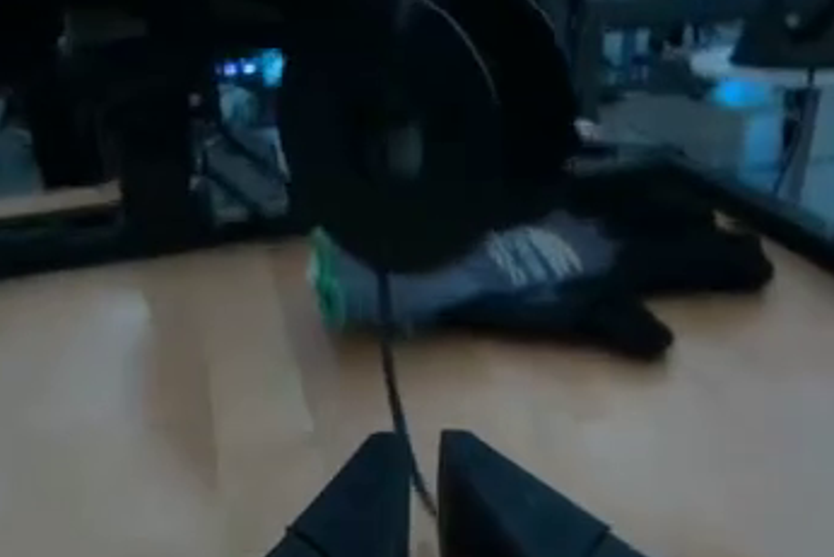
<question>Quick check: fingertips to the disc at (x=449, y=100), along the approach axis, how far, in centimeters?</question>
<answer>That'd be 10.2 centimeters.</answer>
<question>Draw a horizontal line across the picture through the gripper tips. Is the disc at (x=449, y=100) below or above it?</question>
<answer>The disc at (x=449, y=100) appears above the gripper tips in the picture.</answer>
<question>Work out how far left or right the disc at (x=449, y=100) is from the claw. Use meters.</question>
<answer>Approximately 0.014 meters right.</answer>
